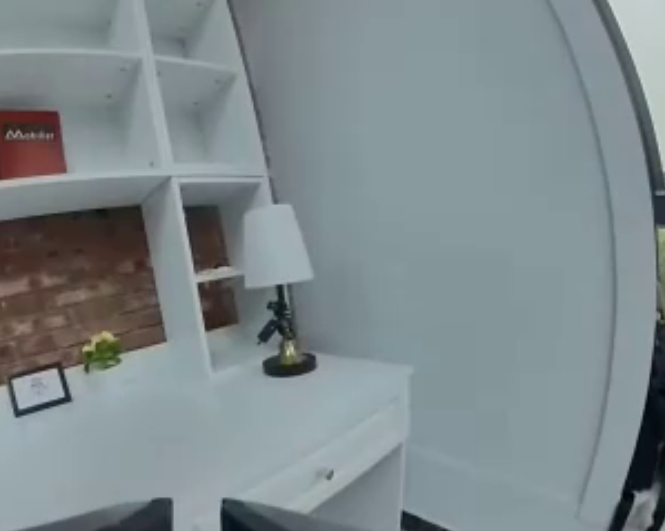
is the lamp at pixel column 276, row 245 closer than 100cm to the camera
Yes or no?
Yes.
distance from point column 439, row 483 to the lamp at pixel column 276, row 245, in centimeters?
About 93.9cm.
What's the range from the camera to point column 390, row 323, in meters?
About 1.119m.
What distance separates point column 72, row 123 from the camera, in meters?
About 0.745m.
